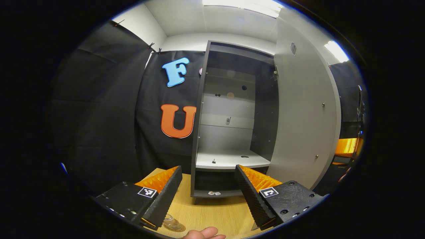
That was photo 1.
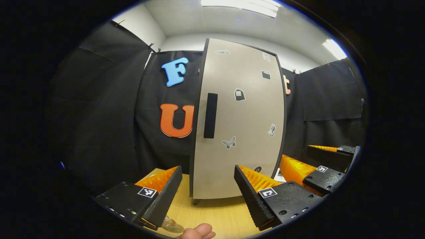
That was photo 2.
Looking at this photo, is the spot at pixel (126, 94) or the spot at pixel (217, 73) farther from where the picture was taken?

The spot at pixel (126, 94)

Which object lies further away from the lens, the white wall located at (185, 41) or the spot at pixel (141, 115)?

The white wall located at (185, 41)

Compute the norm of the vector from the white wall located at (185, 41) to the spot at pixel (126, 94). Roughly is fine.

Roughly 939 mm

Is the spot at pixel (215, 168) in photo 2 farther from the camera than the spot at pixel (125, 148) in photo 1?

No

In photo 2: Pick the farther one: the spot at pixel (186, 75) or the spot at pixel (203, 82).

The spot at pixel (186, 75)

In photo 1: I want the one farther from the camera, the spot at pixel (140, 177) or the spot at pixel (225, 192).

The spot at pixel (140, 177)

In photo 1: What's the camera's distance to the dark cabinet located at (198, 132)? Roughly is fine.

Roughly 388 mm

